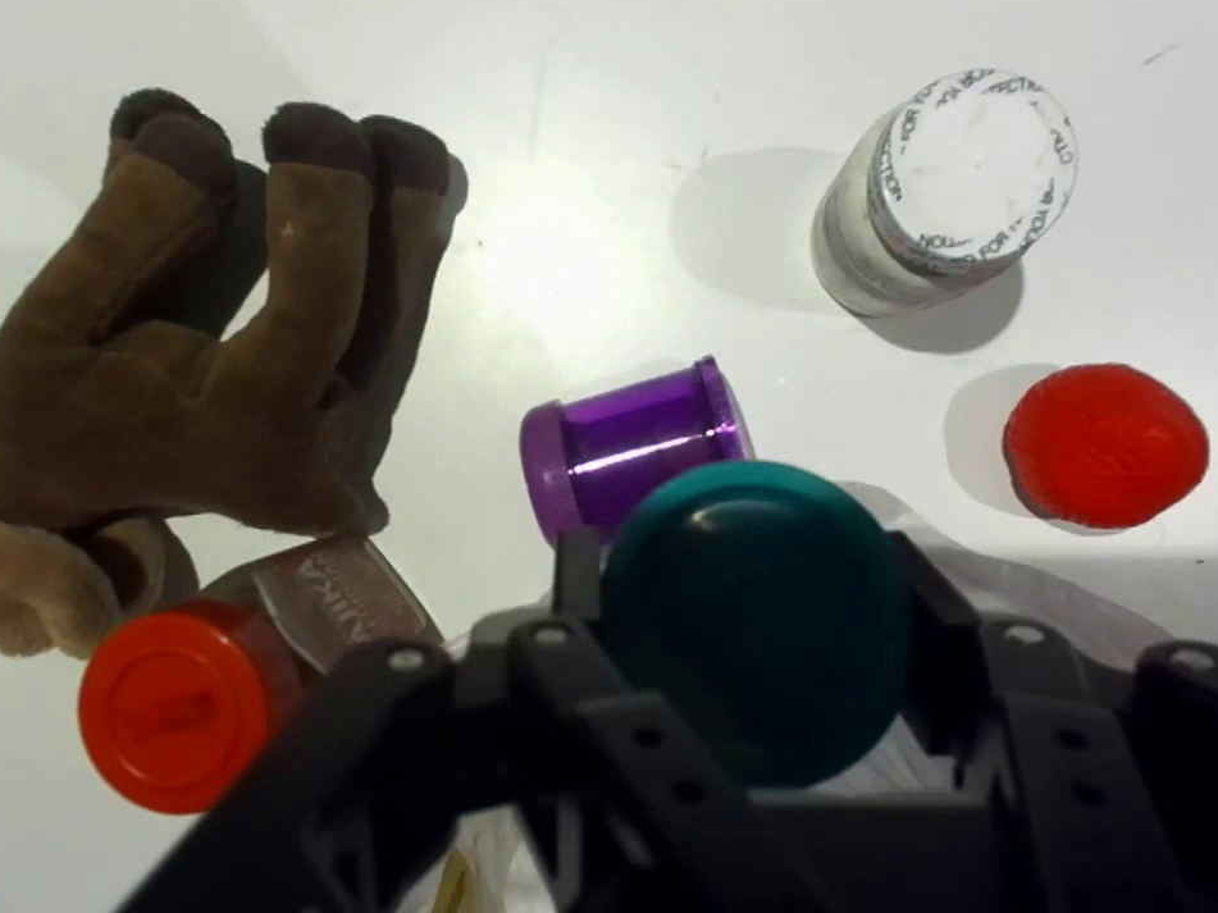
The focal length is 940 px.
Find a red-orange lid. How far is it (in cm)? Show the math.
Position in the image: (191, 684)
Edge pixels: (110, 783), (249, 613)
Apparent size = sqrt((249 - 110)**2 + (783 - 613)**2) = 220 px
Actual size ~ 4.5 cm
Depth = focal length * actual size / apparent size = 940 * 4.5 / 220 = 19.2 cm
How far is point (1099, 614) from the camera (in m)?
0.276
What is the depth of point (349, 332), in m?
0.259
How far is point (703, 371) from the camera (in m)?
0.256
